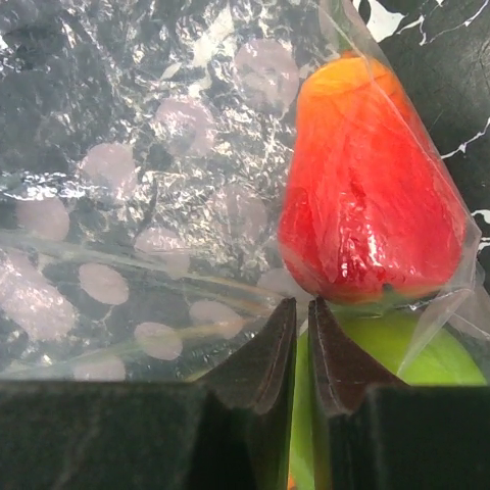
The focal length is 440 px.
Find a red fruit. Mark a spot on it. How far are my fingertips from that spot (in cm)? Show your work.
Where the fingertips would meet: at (301, 306), depth ≈ 14.9 cm
Red fruit: at (374, 218), depth ≈ 12.7 cm
Forward = object depth - fingertip depth = 12.7 - 14.9 = -2.2 cm
Right of the fingertips ≈ 2.1 cm
Down from the fingertips ≈ -2.8 cm
Straight-line distance = √(forward² + right² + down²) = √((-2.2)² + 2.1² + (-2.8)²) = 4.1 cm
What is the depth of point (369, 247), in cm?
12.7
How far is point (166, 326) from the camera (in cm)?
24.4
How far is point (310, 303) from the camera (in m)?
0.136
